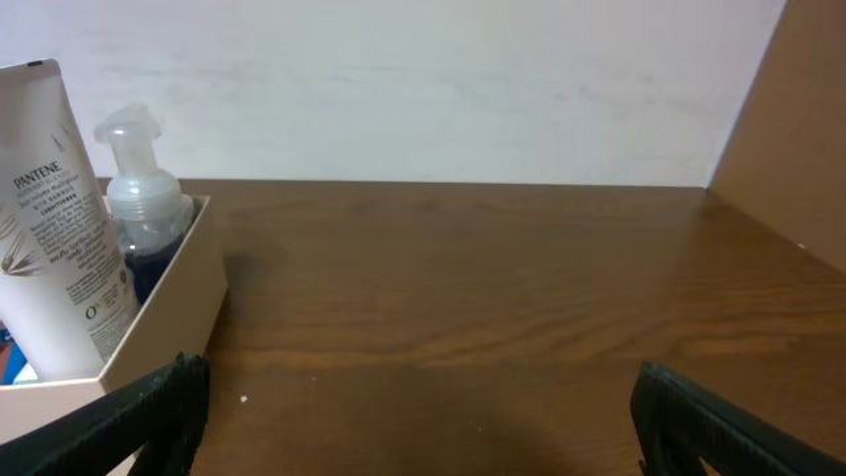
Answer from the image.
| fingers to the soap box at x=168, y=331 forward along the gripper's pointing direction | 13.5cm |
| fingertip-to-soap box lateral offset | left: 15.0cm |
